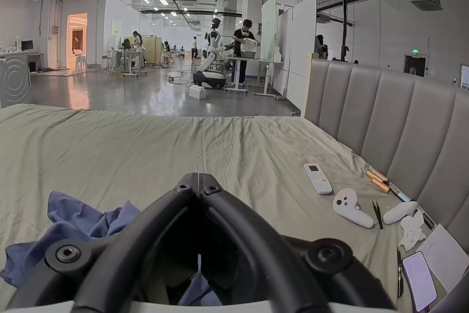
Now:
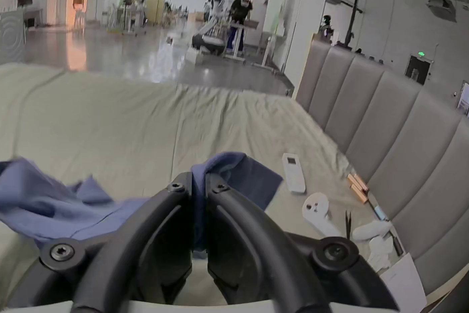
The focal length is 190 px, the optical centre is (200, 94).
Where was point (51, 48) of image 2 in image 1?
[53, 91]
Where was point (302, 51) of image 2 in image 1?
[303, 72]
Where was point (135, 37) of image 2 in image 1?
[137, 78]
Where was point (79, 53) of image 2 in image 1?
[81, 97]
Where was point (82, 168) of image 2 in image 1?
[117, 197]
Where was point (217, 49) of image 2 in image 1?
[218, 83]
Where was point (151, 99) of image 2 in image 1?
[170, 131]
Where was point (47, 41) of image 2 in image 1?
[50, 85]
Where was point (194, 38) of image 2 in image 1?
[195, 75]
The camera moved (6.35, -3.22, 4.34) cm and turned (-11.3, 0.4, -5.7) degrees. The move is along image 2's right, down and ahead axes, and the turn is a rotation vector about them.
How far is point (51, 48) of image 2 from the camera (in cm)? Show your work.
Same point in image 1: (53, 91)
Lens distortion: too large to triangulate
Estimated depth ≈ 320.8 cm
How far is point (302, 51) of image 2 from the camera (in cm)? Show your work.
Same point in image 1: (303, 72)
Lens distortion: too large to triangulate
Estimated depth ≈ 254.0 cm
